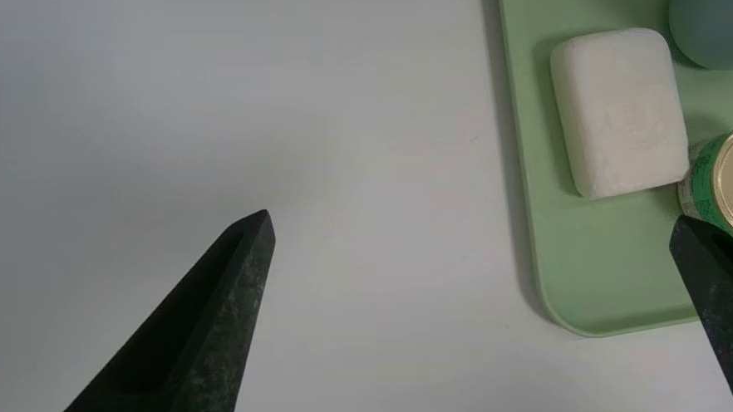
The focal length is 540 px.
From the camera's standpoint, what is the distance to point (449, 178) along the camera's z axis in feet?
0.961

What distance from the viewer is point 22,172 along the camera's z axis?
0.943 feet

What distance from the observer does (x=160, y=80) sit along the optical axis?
11.57 inches

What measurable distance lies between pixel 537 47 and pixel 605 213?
0.330 feet

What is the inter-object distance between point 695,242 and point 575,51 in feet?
0.635

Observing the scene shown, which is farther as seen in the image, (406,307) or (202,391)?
(406,307)

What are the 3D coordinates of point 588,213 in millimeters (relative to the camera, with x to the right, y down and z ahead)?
(126, 4, 290)

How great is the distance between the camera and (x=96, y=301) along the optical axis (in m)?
0.282

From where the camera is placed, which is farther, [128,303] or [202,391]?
[128,303]

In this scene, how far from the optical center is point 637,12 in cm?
30.2

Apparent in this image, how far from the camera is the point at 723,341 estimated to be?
9.4 centimetres

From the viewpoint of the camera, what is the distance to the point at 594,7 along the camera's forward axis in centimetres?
30.1

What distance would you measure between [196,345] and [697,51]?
307 mm

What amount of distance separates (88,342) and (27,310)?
0.033 m

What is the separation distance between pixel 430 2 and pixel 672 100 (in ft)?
0.464

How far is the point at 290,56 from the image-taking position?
297 millimetres

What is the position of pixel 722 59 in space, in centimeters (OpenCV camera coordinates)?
(19.4, -8.1, 27.5)

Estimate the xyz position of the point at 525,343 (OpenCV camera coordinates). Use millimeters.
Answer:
(89, 76, 285)

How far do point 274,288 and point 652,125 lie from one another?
0.216 m

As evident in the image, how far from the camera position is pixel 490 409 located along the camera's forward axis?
281 millimetres
